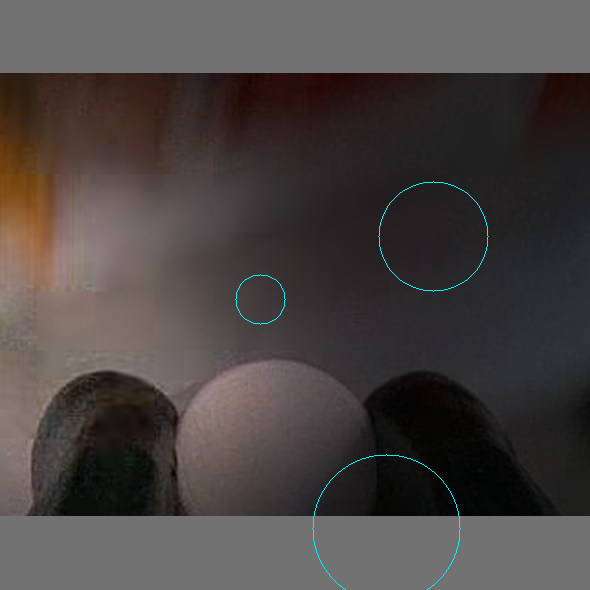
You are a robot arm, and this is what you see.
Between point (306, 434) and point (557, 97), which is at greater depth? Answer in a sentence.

Point (557, 97) is the farther one.

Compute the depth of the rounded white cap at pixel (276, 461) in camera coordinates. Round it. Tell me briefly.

Roughly 4in.

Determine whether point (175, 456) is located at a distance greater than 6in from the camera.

no

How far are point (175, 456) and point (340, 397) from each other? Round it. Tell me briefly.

1in or so.

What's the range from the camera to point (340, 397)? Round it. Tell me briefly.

4in or so.

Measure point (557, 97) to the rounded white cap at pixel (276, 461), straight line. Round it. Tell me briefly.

Somewhere around 16in.

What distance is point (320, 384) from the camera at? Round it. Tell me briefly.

Depth: 4in.

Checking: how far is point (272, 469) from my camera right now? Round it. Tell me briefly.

About 4in.

